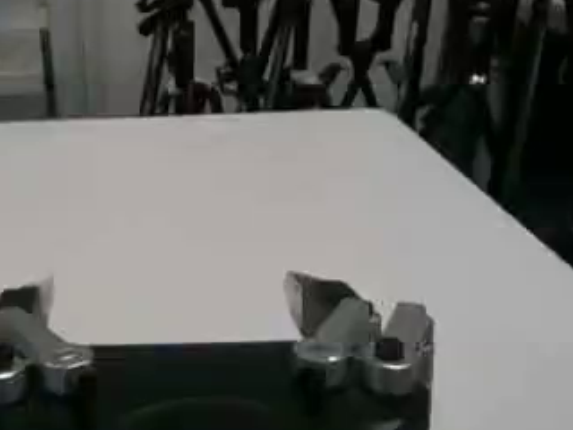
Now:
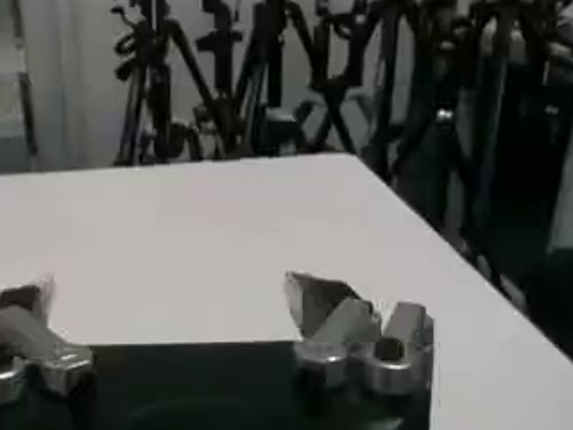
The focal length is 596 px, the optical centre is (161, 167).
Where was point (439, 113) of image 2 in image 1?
[472, 79]
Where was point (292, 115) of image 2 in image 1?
[318, 78]
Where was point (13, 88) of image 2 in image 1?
[33, 43]
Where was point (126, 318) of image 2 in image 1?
[147, 267]
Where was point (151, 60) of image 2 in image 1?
[174, 15]
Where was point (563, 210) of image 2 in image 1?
out of view
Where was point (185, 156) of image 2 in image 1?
[206, 117]
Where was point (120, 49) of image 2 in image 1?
[143, 5]
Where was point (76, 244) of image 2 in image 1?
[96, 193]
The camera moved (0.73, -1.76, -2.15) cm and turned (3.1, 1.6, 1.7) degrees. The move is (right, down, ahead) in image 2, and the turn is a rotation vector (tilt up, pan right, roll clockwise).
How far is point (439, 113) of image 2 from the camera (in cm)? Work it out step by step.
Match in image 1: (472, 79)
Lens distortion: small
Corrected for the turn = (472, 79) rotated by (-3.1, -1.6, -1.7) degrees = (447, 104)
Disparity in y = 104 − 113 = -9 px, too small to triangulate
Estimated depth ≈ 118.8 cm
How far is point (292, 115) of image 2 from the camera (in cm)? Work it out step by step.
Match in image 1: (318, 78)
Lens distortion: small
Corrected for the turn = (318, 78) rotated by (-3.1, -1.6, -1.7) degrees = (297, 107)
Disparity in y = 107 − 115 = -8 px, too small to triangulate
Estimated depth ≈ 139.7 cm
